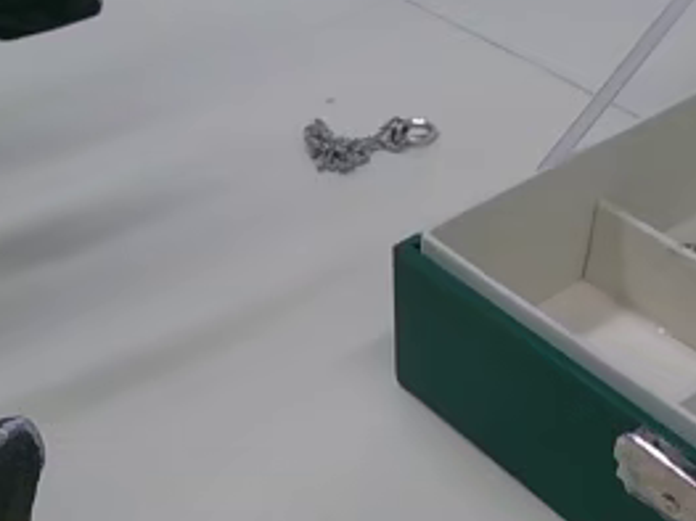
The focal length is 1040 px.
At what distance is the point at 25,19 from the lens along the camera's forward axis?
0.324m

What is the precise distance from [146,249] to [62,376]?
0.240 ft

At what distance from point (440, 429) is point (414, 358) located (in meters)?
0.024

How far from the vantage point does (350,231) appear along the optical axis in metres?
0.413

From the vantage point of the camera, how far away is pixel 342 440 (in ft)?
1.066

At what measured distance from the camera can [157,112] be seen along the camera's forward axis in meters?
0.497

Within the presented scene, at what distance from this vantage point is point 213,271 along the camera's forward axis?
399 millimetres

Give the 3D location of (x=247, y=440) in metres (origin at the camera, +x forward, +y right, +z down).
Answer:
(0.327, -0.032, 0.058)

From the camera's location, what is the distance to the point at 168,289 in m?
0.392

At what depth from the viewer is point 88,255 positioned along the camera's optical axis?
0.411 m

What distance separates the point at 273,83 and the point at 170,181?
90 mm

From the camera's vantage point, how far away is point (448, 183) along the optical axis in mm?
436

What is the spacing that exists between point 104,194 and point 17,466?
362 mm

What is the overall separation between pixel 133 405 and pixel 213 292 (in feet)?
0.204

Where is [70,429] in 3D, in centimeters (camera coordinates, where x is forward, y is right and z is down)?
(33.6, -9.2, 5.6)

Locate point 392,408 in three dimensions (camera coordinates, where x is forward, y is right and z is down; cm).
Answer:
(33.5, 1.5, 4.9)

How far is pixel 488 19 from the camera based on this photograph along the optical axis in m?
0.551

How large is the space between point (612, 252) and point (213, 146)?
0.193 m
